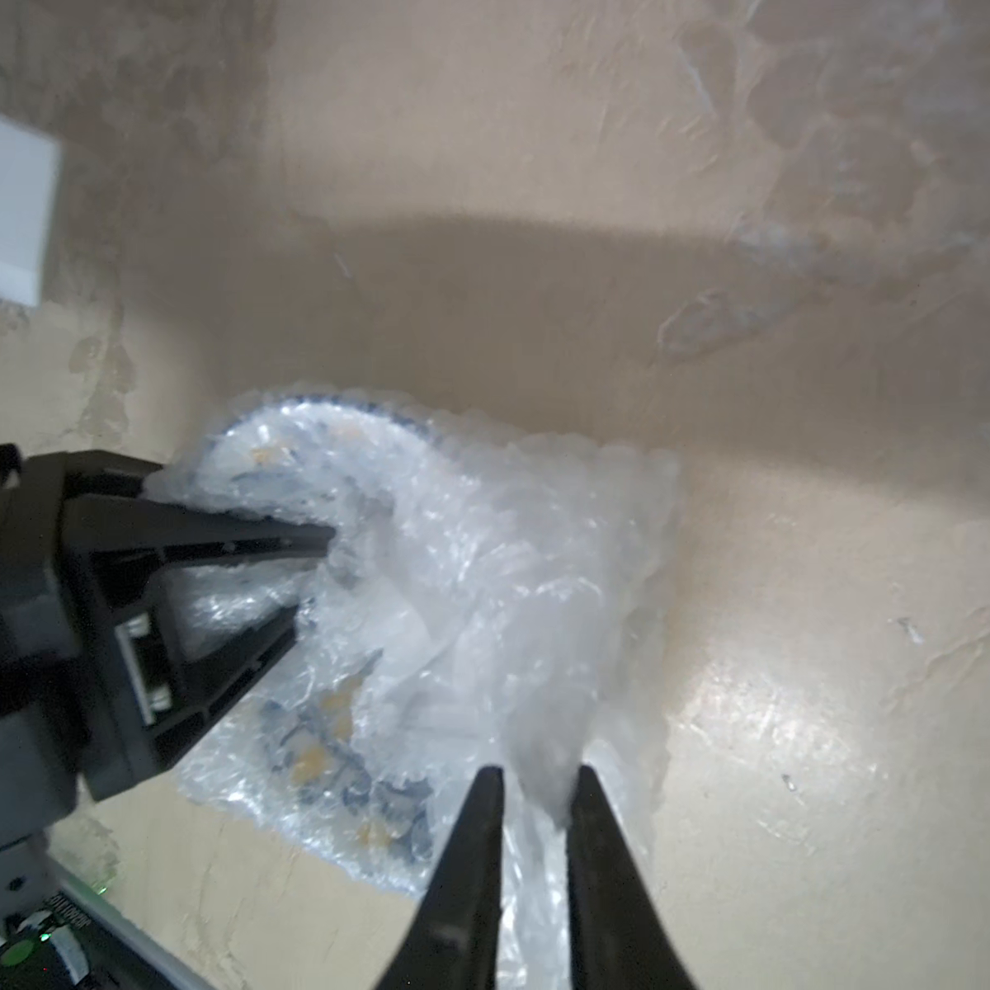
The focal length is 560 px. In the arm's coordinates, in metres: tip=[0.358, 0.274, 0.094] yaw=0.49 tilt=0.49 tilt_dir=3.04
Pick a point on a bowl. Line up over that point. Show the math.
Bowl: at (322, 760)
Where the gripper would land: (537, 808)
Error right in the picture ~ -0.076 m
Error up in the picture ~ -0.031 m (measured in the arm's xy plane; from this camera angle, the point appears above the landing spot)
Picture right, in the arm's axes = (cos(yaw), sin(yaw)) = (cos(0.49), sin(0.49)) = (0.882, 0.471)
Picture up, in the arm's axes = (-sin(yaw), cos(yaw)) = (-0.471, 0.882)
Move = error right * picture right + error up * picture up = -0.076 * (0.882, 0.471) + (-0.031) * (-0.471, 0.882) = (-0.052, -0.063) m
Goal = tip + move = (0.358, 0.274) + (-0.052, -0.063) = (0.306, 0.211) m
Length of the move = sqrt((-0.052)**2 + (-0.063)**2) = 0.082 m
Lined up to begin with (within 0.02 m)? 0.082 >= 0.02, so no
